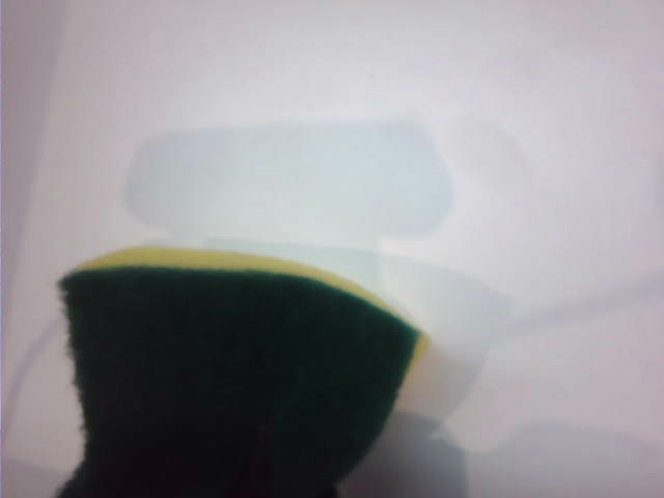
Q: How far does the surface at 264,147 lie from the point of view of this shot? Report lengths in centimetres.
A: The estimated depth of the surface at 264,147 from the camera is 11.8 cm.
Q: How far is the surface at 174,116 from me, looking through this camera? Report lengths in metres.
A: Looking through the camera, the surface at 174,116 is about 0.128 m away.
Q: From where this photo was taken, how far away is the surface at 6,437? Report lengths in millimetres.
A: Measured from the camera, the surface at 6,437 is 135 mm away.
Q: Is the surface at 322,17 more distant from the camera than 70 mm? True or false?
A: true
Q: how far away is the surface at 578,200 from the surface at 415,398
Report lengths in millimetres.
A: The estimated distance from the surface at 578,200 to the surface at 415,398 is 51 mm.
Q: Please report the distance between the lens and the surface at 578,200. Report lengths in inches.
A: The camera sees the surface at 578,200 at a depth of 3.6 in.
